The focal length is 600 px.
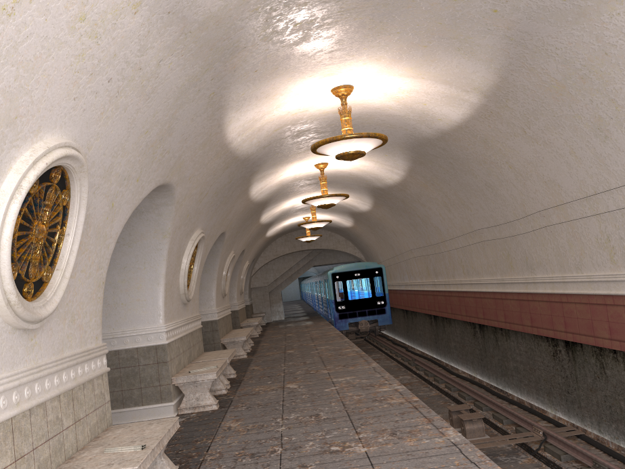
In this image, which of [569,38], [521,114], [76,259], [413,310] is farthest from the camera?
[413,310]

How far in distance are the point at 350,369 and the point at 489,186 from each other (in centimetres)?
384

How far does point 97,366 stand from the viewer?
5205 mm

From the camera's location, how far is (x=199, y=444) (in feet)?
20.7

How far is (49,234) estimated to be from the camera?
4.38 meters

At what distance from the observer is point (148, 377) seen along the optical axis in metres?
8.07

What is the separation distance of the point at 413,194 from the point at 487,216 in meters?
2.97

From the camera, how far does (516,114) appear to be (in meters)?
7.22

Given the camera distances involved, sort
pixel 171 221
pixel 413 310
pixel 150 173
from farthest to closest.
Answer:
1. pixel 413 310
2. pixel 171 221
3. pixel 150 173

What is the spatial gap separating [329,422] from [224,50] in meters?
4.02

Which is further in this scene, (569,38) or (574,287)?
(574,287)

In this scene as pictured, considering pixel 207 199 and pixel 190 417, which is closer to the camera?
pixel 190 417

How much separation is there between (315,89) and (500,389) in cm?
732

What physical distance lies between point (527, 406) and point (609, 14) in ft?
23.2

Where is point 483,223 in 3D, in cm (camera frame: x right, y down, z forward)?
(311, -19, 1088)

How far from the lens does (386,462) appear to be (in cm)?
493

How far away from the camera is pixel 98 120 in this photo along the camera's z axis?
13.9 feet

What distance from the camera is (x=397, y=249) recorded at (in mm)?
19177

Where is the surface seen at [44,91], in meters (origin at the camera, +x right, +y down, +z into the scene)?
(-1.50, -0.80, 3.40)

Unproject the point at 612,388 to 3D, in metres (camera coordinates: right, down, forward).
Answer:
(3.85, 1.98, 7.62)

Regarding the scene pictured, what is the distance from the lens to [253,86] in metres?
6.58

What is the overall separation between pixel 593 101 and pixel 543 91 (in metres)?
0.61

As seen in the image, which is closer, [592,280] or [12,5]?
[12,5]
